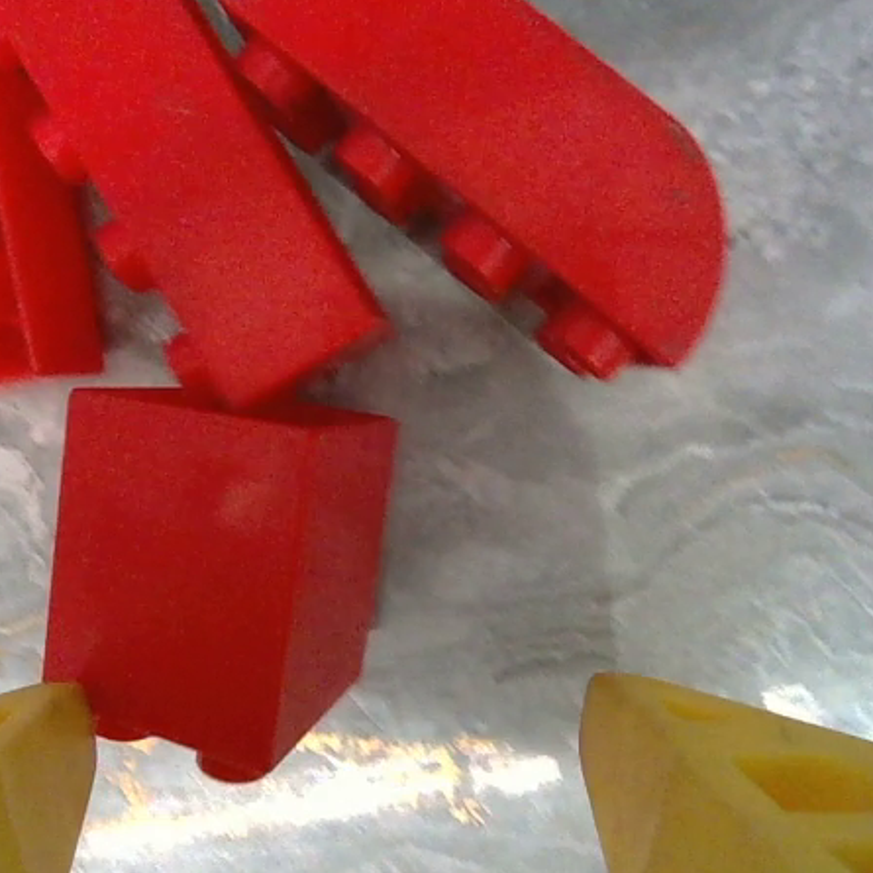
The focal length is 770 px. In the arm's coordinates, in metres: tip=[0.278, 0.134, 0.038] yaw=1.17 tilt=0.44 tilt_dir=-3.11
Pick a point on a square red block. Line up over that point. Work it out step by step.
Square red block: pixel (220, 573)
Where the gripper would land: (347, 698)
Offset right in the picture ≈ -0.011 m
Offset up in the picture ≈ 0.020 m
Picture right, in the arm's axes = (cos(yaw), sin(yaw)) = (cos(1.17), sin(1.17)) = (0.390, 0.921)
Picture up, in the arm's axes = (-sin(yaw), cos(yaw)) = (-0.921, 0.390)
Move = offset right * picture right + offset up * picture up = -0.011 * (0.390, 0.921) + 0.020 * (-0.921, 0.390) = (-0.023, -0.002) m
New position = tip + move = (0.278, 0.134) + (-0.023, -0.002) = (0.255, 0.132) m
Length of the move = sqrt((-0.023)^2 + (-0.002)^2) = 0.023 m
Lined up to begin with (within 0.02 m)? 0.023 >= 0.02, so no
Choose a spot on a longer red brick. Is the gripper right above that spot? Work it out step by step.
Longer red brick: pixel (173, 191)
Where the gripper would land: (347, 698)
Offset right in the picture ≈ -0.015 m
Offset up in the picture ≈ 0.062 m
Picture right, in the arm's axes = (cos(yaw), sin(yaw)) = (cos(1.17), sin(1.17)) = (0.390, 0.921)
Picture up, in the arm's axes = (-sin(yaw), cos(yaw)) = (-0.921, 0.390)
Move = offset right * picture right + offset up * picture up = -0.015 * (0.390, 0.921) + 0.062 * (-0.921, 0.390) = (-0.063, 0.010) m
New position = tip + move = (0.278, 0.134) + (-0.063, 0.010) = (0.215, 0.144) m
Length of the move = sqrt((-0.063)^2 + 0.010^2) = 0.064 m
Lined up (within 0.02 m)? 0.064 >= 0.02, so no
